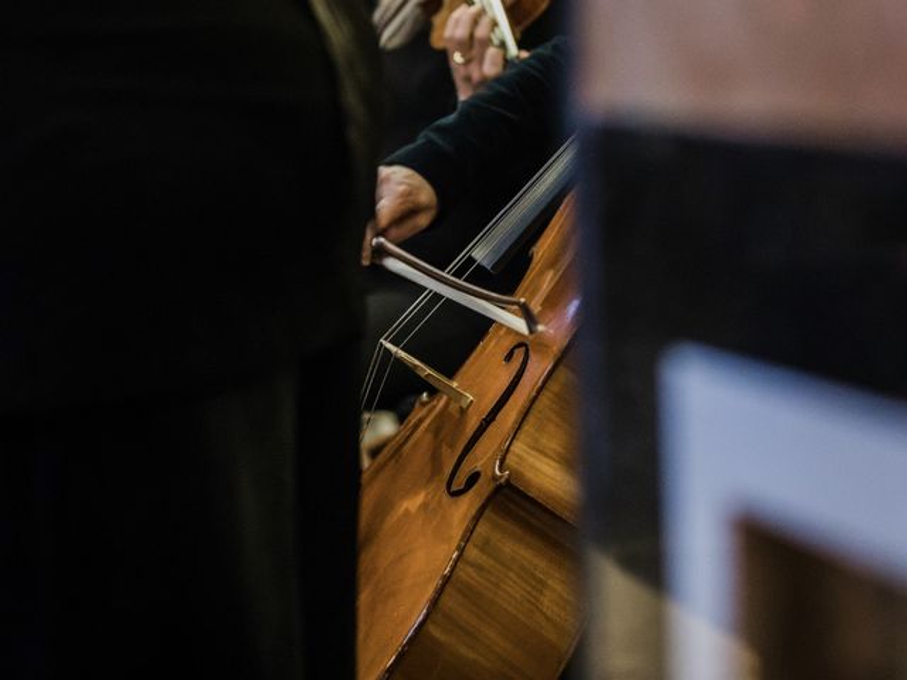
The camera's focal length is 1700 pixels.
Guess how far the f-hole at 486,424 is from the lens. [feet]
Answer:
4.6
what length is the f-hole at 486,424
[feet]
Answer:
0.4
